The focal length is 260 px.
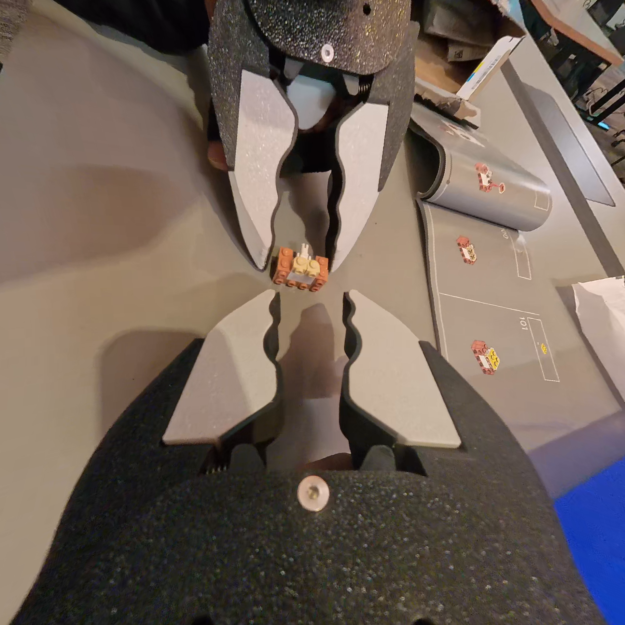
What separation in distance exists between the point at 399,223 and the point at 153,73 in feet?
0.724

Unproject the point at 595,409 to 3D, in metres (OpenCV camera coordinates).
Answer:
(0.241, 0.083, 0.223)

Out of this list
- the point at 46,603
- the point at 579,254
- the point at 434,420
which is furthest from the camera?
the point at 579,254

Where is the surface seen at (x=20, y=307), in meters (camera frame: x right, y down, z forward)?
(-0.135, -0.002, 0.121)

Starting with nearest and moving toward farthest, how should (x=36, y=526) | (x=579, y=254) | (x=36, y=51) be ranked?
(x=36, y=526), (x=36, y=51), (x=579, y=254)

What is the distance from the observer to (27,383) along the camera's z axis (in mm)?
113

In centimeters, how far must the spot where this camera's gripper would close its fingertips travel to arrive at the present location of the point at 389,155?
8.8

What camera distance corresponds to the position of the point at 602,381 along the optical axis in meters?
0.240

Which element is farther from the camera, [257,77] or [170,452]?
[257,77]

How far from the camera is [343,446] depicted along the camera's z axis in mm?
147

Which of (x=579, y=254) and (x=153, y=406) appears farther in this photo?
(x=579, y=254)

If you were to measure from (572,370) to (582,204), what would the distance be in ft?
0.907

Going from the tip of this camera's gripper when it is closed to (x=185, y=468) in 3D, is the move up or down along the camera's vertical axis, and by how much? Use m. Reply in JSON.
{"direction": "down", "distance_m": 0.043}

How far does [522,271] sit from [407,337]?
234 millimetres

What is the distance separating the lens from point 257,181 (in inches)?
5.30

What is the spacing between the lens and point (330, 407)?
152 mm

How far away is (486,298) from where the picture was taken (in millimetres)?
225

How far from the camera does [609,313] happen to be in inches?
9.31

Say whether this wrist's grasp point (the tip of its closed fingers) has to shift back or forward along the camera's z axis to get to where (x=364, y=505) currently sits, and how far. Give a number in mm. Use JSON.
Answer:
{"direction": "back", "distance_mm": 96}

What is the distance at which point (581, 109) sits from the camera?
329.9 centimetres

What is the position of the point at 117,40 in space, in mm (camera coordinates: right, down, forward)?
(-144, -201, 194)

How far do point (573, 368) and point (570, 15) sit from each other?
2684 mm

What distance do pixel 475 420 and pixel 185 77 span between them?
28.7cm

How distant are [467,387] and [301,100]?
0.524 ft

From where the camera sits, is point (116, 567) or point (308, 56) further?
point (308, 56)

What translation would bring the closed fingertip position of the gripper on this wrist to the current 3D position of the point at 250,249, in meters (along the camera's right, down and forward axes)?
(-0.037, -0.028, 0.013)

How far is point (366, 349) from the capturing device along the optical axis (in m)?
0.090
